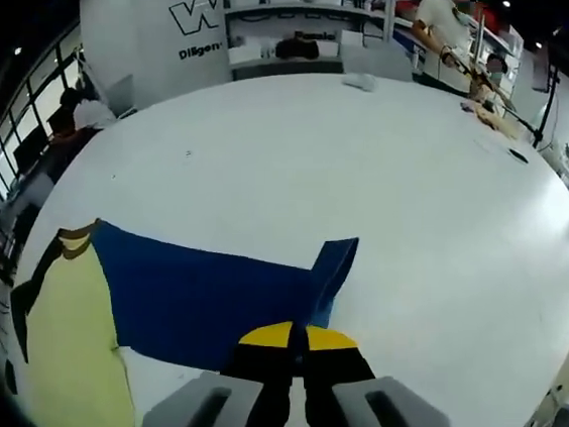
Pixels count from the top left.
the surface at x=171, y=366 camera distance (millimeters): 140
the surface at x=342, y=217 camera distance (millimeters): 243
the surface at x=396, y=232 camera distance (millimeters): 224
the surface at x=140, y=151 camera distance (millimeters): 418
the surface at x=389, y=263 camera distance (millimeters): 198
the surface at x=452, y=279 camera distance (millimeters): 175
depth at the surface at x=242, y=122 (millimeters): 439
the surface at x=342, y=217 to the surface at x=140, y=151 dist (millimeters): 482
